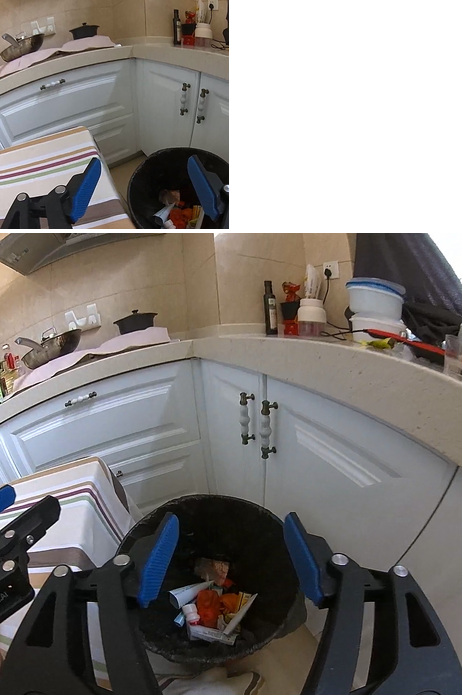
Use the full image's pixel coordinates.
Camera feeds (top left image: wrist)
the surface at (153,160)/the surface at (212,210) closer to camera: the surface at (212,210)
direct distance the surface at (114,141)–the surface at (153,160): 21.5 inches
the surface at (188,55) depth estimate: 14.5 inches
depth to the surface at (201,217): 10.5 inches
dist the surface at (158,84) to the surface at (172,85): 3.5 inches
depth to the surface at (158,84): 23.6 inches
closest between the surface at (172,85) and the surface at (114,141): the surface at (172,85)
